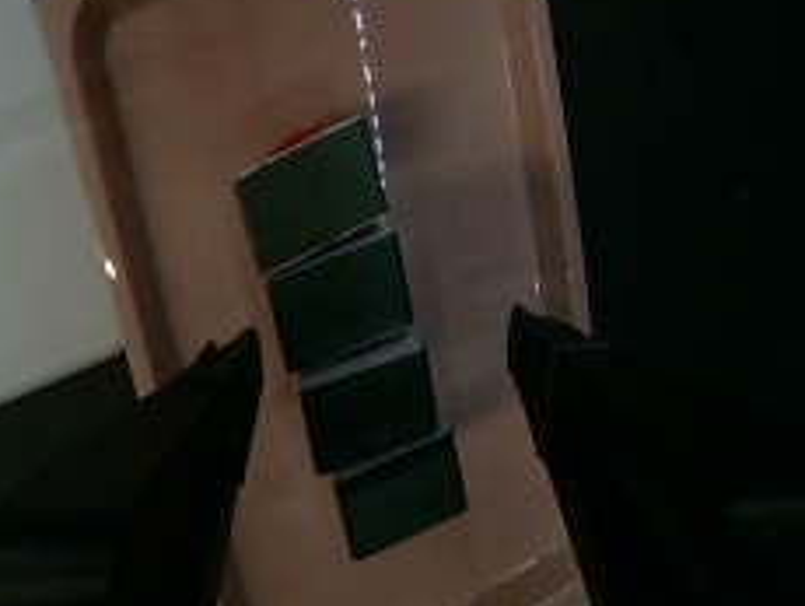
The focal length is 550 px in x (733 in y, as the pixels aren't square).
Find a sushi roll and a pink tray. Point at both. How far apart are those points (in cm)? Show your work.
Sushi roll: pixel (358, 334), depth: about 15.8 cm
Pink tray: pixel (169, 82), depth: about 17.0 cm
Offset in the image plane: about 8.3 cm
Depth offset = 17.0 - 15.8 = 1.2 cm
Total distance = sqrt(offset in the image plane^2 + depth offset^2) = sqrt(8.3^2 + 1.2^2) = 8.4 cm
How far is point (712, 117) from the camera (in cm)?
19.8
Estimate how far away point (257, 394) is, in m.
0.144
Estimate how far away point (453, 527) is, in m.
0.207
